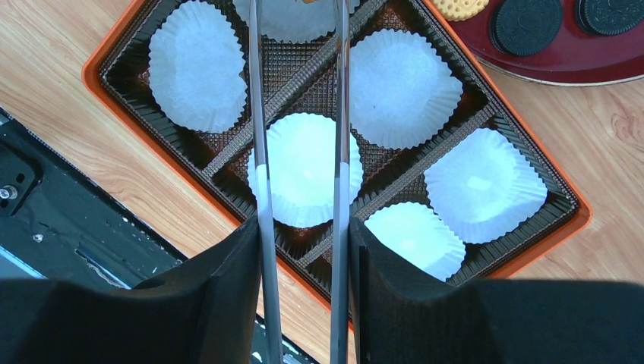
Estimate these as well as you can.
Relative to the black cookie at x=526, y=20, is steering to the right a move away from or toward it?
Toward

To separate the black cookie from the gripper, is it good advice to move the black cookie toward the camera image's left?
No

